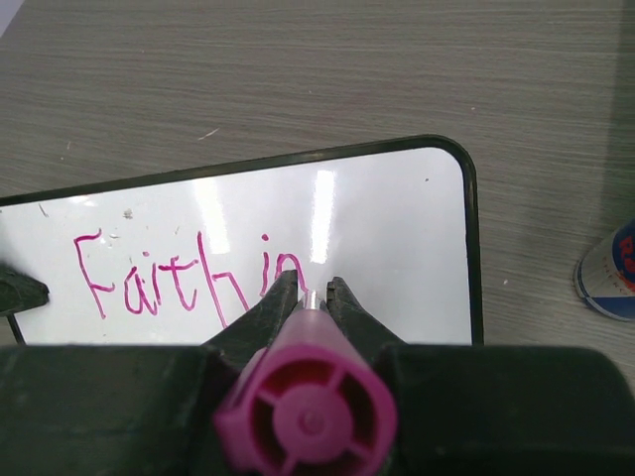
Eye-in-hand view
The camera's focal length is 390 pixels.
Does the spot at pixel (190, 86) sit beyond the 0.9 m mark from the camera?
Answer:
no
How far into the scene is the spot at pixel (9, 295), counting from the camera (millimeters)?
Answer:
235 mm
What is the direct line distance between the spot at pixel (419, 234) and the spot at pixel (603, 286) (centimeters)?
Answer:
12.8 cm
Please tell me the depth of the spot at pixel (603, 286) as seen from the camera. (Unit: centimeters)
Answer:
22.3 cm
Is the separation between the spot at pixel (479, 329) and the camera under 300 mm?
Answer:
yes
